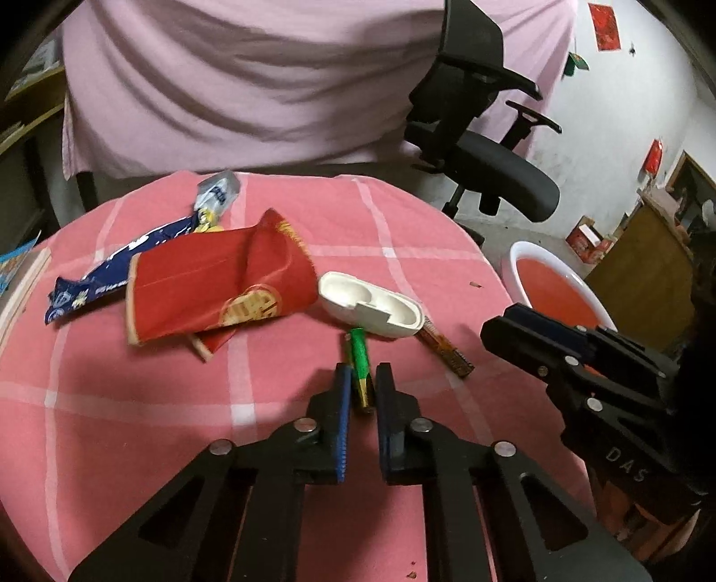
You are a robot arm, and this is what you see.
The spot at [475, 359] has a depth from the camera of 0.15 meters.
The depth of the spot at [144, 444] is 0.07 meters.
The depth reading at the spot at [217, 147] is 0.66 meters.
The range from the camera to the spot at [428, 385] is 0.13 meters.
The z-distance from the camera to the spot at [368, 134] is 0.80 meters.
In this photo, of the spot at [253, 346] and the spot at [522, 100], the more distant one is the spot at [522, 100].
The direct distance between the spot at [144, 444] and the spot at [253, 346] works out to 0.07 meters.
